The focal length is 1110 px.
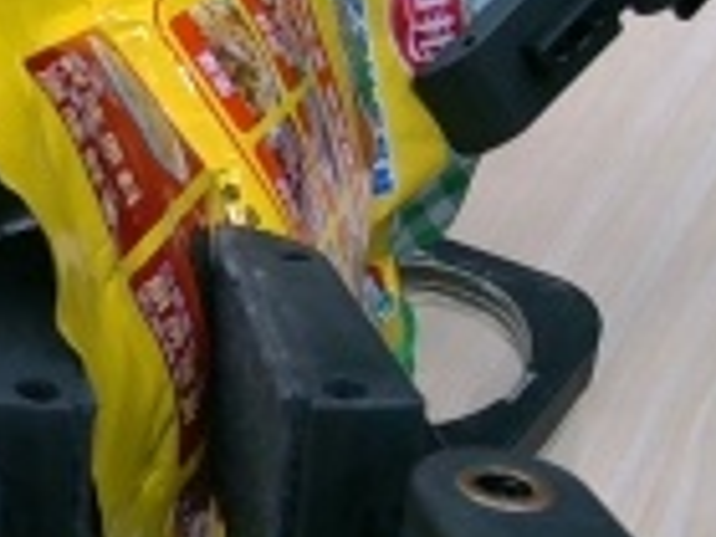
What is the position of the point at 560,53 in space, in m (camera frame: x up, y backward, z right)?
(0.041, -0.233, 0.037)

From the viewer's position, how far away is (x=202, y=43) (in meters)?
0.136

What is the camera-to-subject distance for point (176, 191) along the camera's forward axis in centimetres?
11.4

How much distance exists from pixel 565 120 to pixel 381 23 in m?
0.269

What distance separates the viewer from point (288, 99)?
6.23 inches

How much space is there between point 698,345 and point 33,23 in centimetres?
31.5

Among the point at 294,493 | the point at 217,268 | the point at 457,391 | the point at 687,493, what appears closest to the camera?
the point at 294,493

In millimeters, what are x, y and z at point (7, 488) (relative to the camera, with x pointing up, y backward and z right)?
(-16, -78, -26)

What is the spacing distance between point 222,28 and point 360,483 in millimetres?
77

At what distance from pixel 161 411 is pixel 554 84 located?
6.12 inches

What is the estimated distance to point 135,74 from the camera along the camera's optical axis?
4.62 inches

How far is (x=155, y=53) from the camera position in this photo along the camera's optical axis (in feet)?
0.414

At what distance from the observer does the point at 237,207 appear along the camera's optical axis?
0.127m

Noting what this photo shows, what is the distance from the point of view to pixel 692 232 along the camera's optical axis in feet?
1.404

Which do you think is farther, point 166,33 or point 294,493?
point 166,33

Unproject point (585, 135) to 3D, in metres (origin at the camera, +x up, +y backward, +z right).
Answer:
(0.052, -0.475, 0.084)

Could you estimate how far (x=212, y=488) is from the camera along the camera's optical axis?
0.112m

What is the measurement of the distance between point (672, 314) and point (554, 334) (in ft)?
0.451

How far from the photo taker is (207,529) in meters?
0.116

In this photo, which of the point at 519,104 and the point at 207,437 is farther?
the point at 519,104

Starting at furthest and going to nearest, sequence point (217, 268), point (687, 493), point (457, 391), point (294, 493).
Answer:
point (687, 493)
point (457, 391)
point (217, 268)
point (294, 493)

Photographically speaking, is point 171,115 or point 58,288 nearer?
point 58,288

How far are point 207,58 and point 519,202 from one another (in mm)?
317
